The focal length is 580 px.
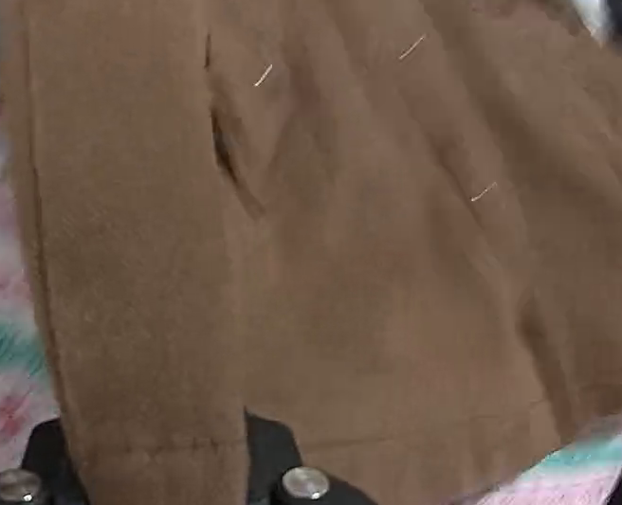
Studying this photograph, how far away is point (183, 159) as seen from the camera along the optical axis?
12.2 cm

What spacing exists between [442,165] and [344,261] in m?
0.10

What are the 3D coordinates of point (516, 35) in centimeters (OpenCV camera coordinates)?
(17.1, -16.6, 42.4)

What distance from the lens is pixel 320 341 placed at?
228 mm

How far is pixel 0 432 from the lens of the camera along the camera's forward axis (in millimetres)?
178

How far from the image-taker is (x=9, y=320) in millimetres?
179

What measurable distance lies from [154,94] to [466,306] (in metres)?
0.20

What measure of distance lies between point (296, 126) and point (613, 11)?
2.711 feet

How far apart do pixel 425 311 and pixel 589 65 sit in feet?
1.16

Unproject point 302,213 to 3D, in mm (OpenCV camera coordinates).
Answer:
(-3, -16, 248)

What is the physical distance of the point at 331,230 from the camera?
9.93 inches

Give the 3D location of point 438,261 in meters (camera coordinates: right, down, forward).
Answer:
(0.063, 0.005, 0.281)

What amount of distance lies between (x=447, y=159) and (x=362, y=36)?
84mm

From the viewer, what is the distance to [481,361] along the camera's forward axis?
271 mm

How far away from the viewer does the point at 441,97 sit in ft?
1.10

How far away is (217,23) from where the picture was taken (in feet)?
0.86

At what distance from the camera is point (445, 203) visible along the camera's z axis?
0.988ft
